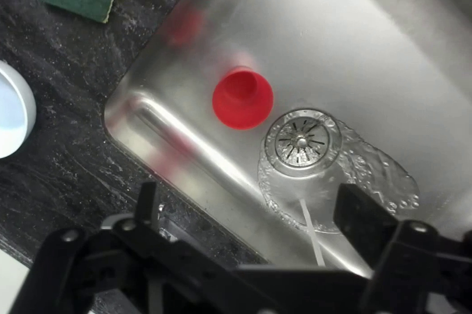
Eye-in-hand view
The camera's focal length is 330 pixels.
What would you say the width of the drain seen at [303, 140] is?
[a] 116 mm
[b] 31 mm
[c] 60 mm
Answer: a
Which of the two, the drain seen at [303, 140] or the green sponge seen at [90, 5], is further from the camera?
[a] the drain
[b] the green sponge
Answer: a
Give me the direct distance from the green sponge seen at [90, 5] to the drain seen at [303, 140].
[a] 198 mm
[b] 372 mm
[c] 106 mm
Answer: b
